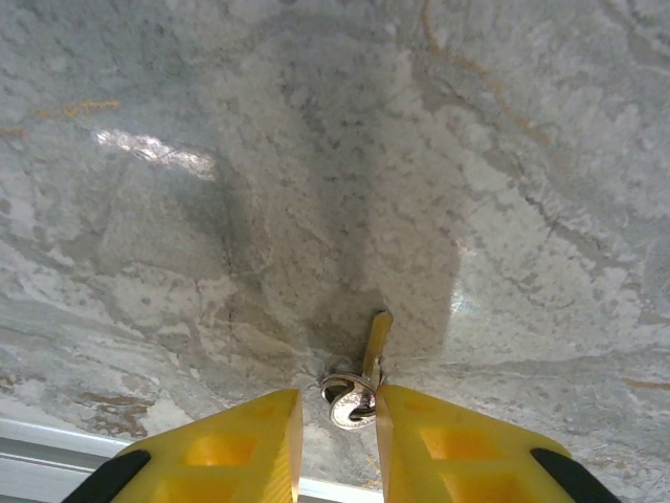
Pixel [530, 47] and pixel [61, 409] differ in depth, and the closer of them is pixel [530, 47].
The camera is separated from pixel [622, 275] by 8.4cm.
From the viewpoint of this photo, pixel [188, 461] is 6.5cm away.
